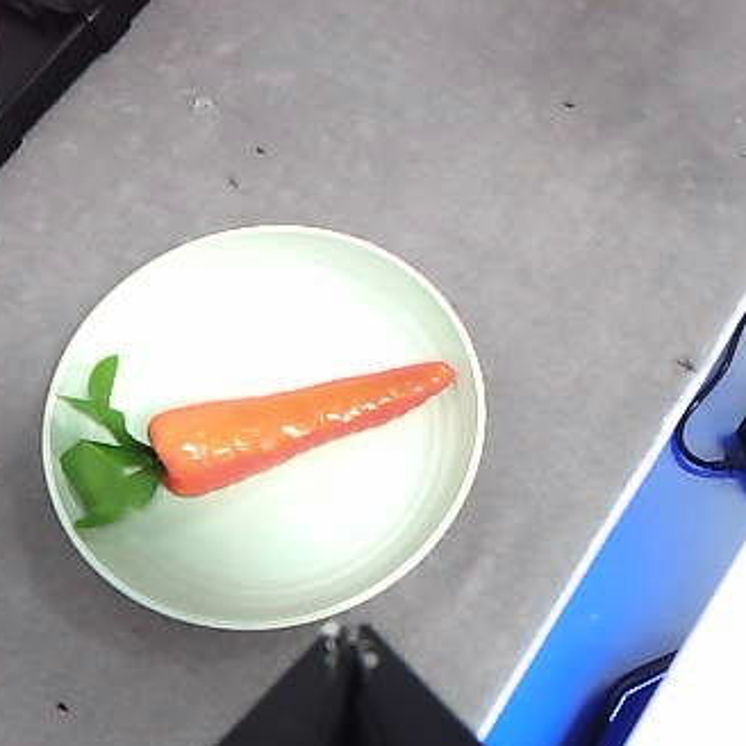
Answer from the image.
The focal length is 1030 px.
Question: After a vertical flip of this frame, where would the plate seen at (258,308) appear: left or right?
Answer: left

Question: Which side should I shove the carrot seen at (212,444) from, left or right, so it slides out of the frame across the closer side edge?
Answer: right

